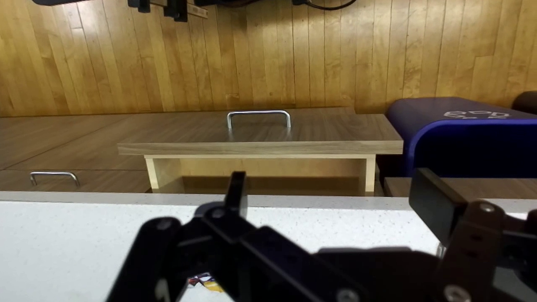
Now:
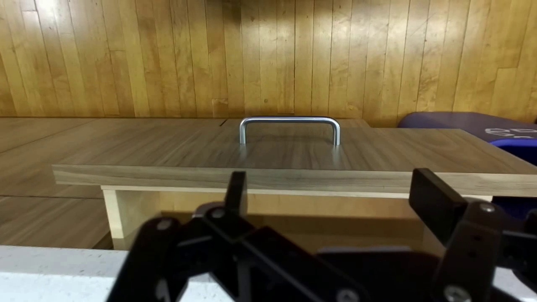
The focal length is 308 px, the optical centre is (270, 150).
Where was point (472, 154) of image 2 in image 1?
[371, 130]
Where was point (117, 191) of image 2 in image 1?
[154, 159]
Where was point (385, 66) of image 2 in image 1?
[373, 59]
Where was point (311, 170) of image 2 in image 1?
[263, 142]
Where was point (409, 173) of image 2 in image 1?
[320, 141]
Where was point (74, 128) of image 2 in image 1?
[116, 123]
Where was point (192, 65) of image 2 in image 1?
[208, 66]
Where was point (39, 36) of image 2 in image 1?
[85, 48]
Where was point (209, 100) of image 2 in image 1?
[223, 95]
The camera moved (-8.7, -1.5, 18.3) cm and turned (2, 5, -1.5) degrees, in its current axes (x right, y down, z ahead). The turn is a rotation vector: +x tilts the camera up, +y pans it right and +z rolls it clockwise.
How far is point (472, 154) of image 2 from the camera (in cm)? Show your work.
Match in image 1: (371, 130)
Lens distortion: small
Corrected for the turn = (371, 130) rotated by (-2, -5, 1.5) degrees = (342, 143)
Shift in x = 342 − 472 = -130 px
Pixels from centre = 342 − 270 = 72 px
Depth = (focal length × move right − pixels from centre × move ahead) ÷ shift = (308 × (-8.7) − 72 × 18.3) ÷ (-130) = (-2679.6 − 1317.6) ÷ (-130) = -3997.2 ÷ (-130) = 30.7 cm
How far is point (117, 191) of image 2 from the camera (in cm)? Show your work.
Match in image 1: (154, 159)
Lens distortion: small
Corrected for the turn = (154, 159) rotated by (-2, -5, 1.5) degrees = (122, 167)
Shift in y = 167 − 191 = -24 px
Pixels from centre = 167 − 150 = 17 px
Depth = (focal length × move down − pixels from centre × move ahead) ÷ shift = (308 × (-1.5) − 17 × 18.3) ÷ (-24) = (-462 − 311.1) ÷ (-24) = -773.1 ÷ (-24) = 32.2 cm
